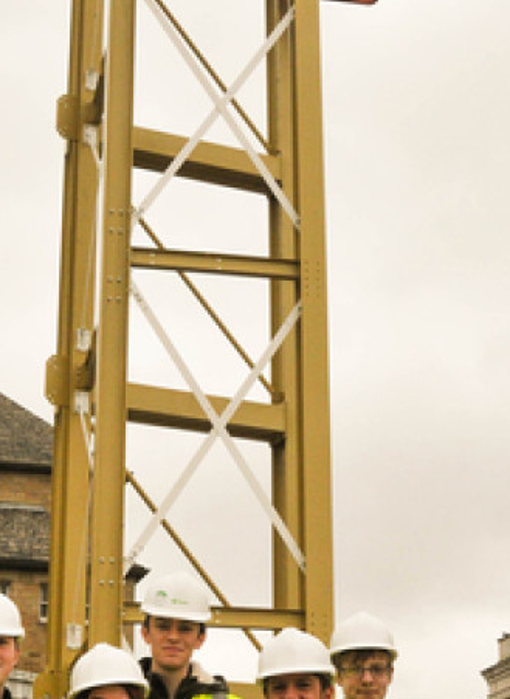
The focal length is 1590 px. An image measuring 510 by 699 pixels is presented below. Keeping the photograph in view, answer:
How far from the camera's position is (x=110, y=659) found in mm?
4339

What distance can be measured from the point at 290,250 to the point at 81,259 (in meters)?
2.39

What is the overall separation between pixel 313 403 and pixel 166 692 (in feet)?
24.5

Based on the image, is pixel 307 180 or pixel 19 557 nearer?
pixel 307 180

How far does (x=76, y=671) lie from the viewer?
4.38 meters

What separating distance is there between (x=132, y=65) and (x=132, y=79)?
0.12m

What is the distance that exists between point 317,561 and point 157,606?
23.3ft

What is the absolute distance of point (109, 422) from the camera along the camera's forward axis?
11737mm

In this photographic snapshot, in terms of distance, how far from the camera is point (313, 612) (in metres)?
11.9

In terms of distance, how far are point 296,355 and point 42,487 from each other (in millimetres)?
29767

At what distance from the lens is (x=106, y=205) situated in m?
12.1

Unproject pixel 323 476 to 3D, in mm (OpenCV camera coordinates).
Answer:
(523, 984, 12364)

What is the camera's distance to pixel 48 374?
14460 millimetres

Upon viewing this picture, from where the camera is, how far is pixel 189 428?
12773mm

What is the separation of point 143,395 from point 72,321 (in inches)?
105

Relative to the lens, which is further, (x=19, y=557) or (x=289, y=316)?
(x=19, y=557)

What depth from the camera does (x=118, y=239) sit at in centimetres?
1211

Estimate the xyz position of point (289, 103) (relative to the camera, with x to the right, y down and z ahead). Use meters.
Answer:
(0.28, -2.08, 13.50)

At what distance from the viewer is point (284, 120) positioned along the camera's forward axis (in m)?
13.6

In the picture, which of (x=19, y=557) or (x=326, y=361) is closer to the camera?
(x=326, y=361)

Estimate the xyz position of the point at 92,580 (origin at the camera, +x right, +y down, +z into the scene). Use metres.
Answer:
(-1.18, 1.67, 11.42)
